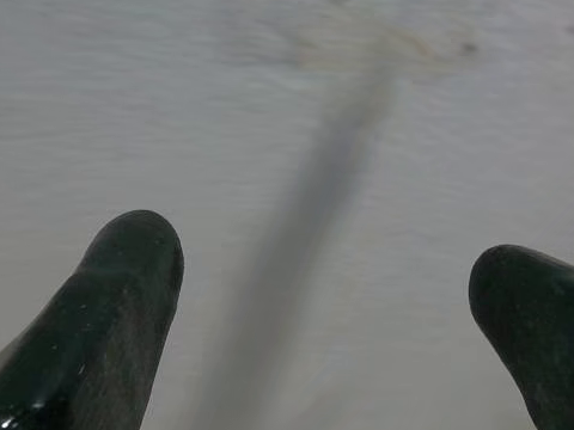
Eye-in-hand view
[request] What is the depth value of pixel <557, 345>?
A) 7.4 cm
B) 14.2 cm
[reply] A
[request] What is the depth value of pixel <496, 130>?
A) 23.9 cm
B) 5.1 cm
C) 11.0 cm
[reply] A
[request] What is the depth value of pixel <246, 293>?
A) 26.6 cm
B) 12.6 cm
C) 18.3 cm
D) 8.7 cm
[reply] A
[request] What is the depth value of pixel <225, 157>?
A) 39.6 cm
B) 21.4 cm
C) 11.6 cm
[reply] B
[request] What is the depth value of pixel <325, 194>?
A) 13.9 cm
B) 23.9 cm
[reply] B
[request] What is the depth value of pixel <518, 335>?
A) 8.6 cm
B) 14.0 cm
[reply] A
